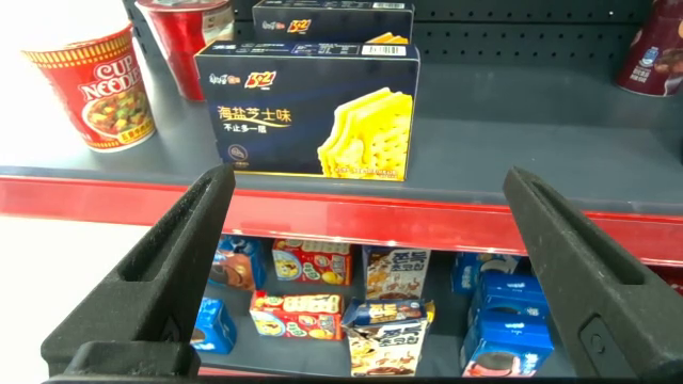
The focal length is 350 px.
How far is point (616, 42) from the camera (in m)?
0.493
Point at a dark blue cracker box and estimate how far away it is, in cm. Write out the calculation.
Pixel: (290, 20)
Edges: (254, 20), (412, 22)
Apparent size = √((412 − 254)² + (22 − 20)²) = 158 px
Physical size ≈ 16.9 cm
Distance = focal length × physical size / apparent size = 350 × 16.9 / 158 = 37.4 cm
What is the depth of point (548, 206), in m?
0.105
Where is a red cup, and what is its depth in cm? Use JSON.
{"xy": [190, 22], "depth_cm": 38.7}
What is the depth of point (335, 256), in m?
0.689
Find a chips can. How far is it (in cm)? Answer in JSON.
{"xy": [91, 69], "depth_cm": 30.8}
